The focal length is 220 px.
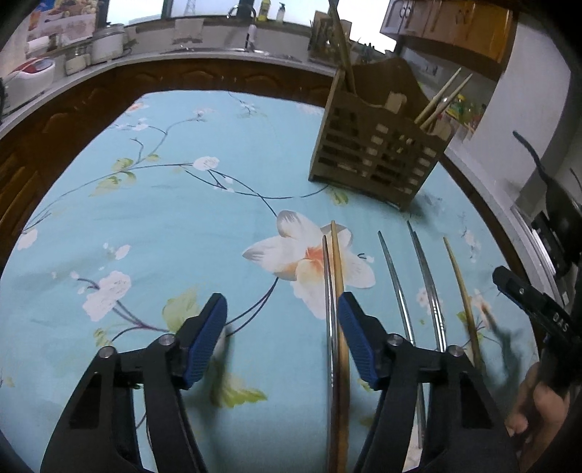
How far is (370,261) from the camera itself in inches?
7.89

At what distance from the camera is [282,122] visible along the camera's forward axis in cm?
37.1

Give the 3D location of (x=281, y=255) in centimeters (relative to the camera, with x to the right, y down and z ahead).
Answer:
(0.1, 1.4, 18.4)

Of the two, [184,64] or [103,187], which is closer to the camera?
[103,187]

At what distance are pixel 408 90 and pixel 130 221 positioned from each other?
0.34 metres

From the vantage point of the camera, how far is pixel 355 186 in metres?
0.26

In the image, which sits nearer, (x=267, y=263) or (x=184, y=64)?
(x=267, y=263)

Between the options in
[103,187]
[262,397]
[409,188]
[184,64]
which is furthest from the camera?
[184,64]

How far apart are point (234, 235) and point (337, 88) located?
173 mm

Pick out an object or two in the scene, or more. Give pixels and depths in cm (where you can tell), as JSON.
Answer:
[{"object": "slatted wooden utensil holder", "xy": [378, 153], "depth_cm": 22.3}, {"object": "dark pan", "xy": [560, 204]}, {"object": "wooden chopstick", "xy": [339, 287]}, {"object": "single metal chopstick", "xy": [395, 284], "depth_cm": 19.0}]

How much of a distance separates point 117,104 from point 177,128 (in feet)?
3.94

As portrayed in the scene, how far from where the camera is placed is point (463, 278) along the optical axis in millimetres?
216

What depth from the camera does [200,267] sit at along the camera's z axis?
0.16 metres

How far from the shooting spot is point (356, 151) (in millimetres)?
227

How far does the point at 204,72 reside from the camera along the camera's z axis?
2.901 feet

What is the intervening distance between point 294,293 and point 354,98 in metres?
0.19

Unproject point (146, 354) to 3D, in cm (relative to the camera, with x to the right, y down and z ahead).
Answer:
(-5.0, 4.3, 6.5)

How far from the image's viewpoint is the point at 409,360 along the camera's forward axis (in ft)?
0.20
